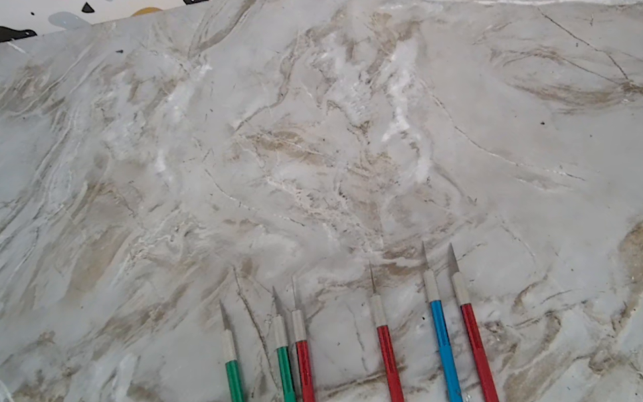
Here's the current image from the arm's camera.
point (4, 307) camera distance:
354mm
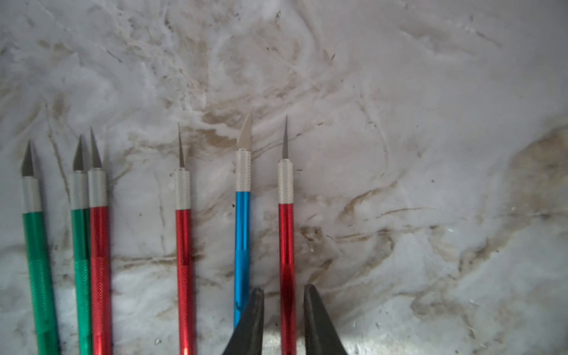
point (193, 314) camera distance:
109mm
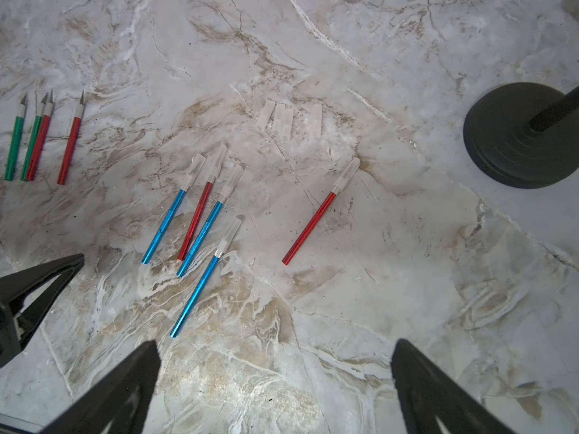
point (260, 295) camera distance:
272mm
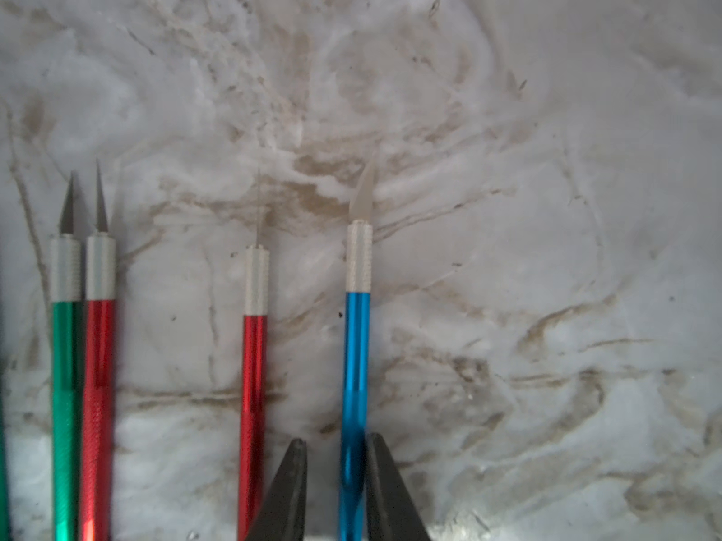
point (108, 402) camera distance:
93mm
